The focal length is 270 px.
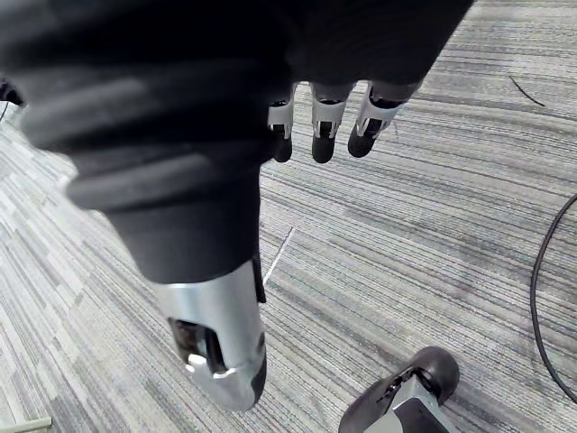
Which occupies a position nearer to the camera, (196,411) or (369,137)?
(369,137)

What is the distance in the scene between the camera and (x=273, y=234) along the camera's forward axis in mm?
586

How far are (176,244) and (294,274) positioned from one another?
487mm

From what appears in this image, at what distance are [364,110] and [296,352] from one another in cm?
43.8

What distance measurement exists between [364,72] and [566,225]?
0.483 meters

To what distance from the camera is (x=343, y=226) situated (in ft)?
1.715

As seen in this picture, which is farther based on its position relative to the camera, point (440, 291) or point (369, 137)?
point (440, 291)

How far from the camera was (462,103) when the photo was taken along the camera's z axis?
1.646 feet

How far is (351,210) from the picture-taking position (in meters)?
0.528

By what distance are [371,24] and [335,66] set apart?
0.014 m

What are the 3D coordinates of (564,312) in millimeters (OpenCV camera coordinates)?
(377, 115, 352)

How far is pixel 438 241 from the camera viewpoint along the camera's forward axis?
17.53 inches

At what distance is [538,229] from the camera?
0.392m

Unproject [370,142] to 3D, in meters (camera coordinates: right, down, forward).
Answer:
(0.054, -0.050, 0.163)

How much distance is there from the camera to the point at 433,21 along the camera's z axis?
0.222 ft

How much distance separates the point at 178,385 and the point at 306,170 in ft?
1.711

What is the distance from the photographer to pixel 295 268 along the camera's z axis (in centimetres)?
53.4

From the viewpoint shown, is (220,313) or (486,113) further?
(486,113)

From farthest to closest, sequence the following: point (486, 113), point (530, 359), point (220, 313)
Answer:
1. point (486, 113)
2. point (530, 359)
3. point (220, 313)

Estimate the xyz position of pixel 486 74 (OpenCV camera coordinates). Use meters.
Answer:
(0.380, -0.281, 0.498)

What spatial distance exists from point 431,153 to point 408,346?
1.107ft

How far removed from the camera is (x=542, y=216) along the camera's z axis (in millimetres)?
395

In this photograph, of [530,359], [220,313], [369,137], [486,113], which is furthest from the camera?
[486,113]
